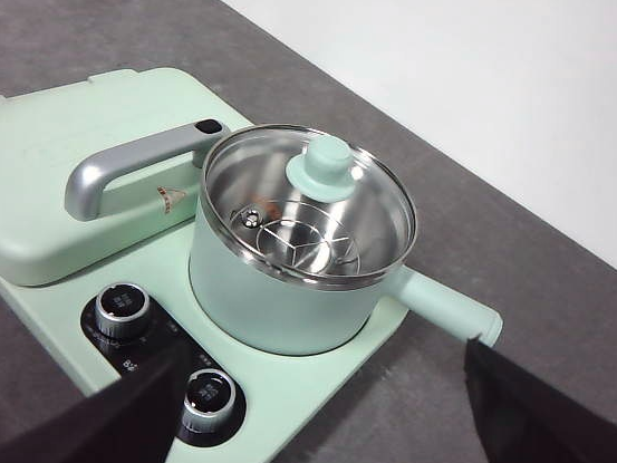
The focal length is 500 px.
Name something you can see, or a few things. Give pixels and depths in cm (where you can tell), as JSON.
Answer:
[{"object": "mint-green small steamer", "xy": [286, 289], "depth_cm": 31.3}, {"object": "flat green grill plate", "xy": [63, 161], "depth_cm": 39.1}, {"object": "glass lid", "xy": [309, 205]}]

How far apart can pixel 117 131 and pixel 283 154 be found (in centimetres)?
14.9

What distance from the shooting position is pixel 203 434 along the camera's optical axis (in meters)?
0.31

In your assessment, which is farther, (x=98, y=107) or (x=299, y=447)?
(x=98, y=107)

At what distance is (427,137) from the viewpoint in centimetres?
75.0

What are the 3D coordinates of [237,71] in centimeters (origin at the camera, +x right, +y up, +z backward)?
(-10.4, 23.3, -74.3)

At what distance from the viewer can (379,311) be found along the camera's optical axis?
415 mm

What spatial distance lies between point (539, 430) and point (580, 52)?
624mm

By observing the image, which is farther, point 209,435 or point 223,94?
point 223,94

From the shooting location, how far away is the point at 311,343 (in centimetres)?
35.8

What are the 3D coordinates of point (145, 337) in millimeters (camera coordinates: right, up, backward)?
(-109, -71, -341)

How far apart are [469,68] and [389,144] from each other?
5.66 inches

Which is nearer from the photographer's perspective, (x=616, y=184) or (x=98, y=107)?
(x=98, y=107)

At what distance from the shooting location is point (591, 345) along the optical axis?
1.758 ft

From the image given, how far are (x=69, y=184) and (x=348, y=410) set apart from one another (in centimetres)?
27.0

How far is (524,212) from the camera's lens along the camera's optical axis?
26.88 inches

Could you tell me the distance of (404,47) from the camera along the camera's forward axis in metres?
0.72

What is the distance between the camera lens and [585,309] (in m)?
0.57
